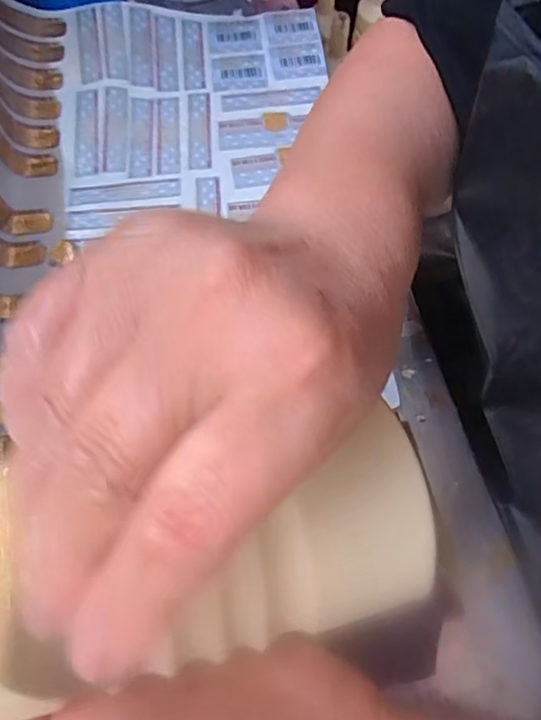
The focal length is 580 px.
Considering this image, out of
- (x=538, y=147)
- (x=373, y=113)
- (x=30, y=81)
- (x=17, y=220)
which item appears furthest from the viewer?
(x=30, y=81)

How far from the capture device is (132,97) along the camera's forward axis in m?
0.48

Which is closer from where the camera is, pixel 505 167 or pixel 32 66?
pixel 505 167

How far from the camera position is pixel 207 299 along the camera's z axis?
0.12 metres

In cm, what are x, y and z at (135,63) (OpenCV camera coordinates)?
(-11.1, -24.9, 49.1)

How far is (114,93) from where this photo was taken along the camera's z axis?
0.48 meters

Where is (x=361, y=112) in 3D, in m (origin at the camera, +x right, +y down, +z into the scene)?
(0.040, -0.106, 0.245)

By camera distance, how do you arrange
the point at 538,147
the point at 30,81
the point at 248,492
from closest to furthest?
the point at 248,492
the point at 538,147
the point at 30,81

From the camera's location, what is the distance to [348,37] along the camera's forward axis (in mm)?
979

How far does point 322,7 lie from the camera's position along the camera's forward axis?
106.3 cm

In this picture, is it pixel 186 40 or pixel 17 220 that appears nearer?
pixel 17 220

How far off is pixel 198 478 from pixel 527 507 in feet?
0.74

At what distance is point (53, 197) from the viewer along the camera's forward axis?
455mm

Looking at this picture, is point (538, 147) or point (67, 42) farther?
point (67, 42)

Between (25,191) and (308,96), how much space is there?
23.9 centimetres

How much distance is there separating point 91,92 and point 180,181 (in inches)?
4.59

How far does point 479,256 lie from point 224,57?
1.130 ft

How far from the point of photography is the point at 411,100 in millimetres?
254

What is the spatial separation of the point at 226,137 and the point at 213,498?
0.41 m

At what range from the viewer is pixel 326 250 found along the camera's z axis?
16.4cm

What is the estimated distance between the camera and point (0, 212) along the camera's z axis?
1.400 ft

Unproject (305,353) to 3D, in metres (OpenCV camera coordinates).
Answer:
(0.007, -0.001, 0.116)

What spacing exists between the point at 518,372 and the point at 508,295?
36 mm
